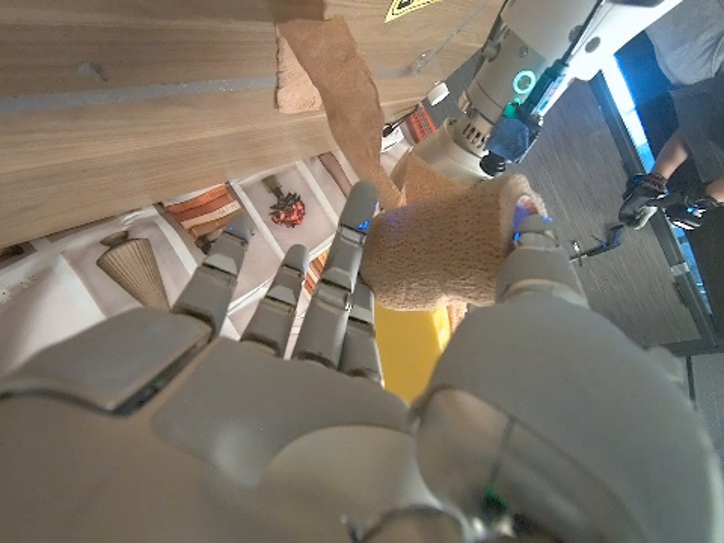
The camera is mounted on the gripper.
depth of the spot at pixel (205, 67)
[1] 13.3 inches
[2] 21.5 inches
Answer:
1
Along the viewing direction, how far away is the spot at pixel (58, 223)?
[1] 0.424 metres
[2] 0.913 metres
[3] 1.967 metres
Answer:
1
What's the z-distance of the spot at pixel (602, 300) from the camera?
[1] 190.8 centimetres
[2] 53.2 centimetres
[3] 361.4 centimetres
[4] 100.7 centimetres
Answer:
1
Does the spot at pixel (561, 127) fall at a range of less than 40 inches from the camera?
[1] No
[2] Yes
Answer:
1
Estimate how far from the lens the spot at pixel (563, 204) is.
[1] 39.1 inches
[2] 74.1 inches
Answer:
2
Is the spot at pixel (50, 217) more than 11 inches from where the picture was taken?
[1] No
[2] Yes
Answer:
2
